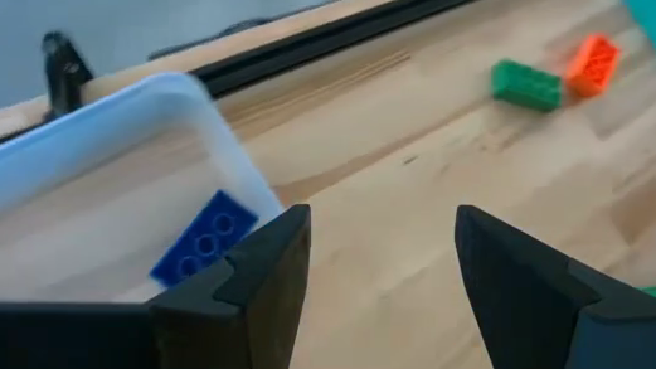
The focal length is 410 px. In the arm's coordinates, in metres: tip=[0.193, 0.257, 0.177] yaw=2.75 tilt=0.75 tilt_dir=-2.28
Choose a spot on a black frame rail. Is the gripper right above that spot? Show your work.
Black frame rail: pixel (363, 18)
Where the gripper would land: (292, 275)
Offset right in the picture ≈ 0.047 m
Offset up in the picture ≈ 0.210 m
Picture right, in the arm's axes = (cos(yaw), sin(yaw)) = (cos(2.75), sin(2.75)) = (-0.924, 0.382)
Picture up, in the arm's axes = (-sin(yaw), cos(yaw)) = (-0.382, -0.924)
Move = offset right × picture right + offset up × picture up = 0.047 × (-0.924, 0.382) + 0.210 × (-0.382, -0.924) = (-0.124, -0.176) m
Target = tip + move = (0.193, 0.257) + (-0.124, -0.176) = (0.069, 0.081) m
Length of the move = √((-0.124)² + (-0.176)²) = 0.215 m
Lined up (within 0.02 m)? 0.215 ≥ 0.02, so no
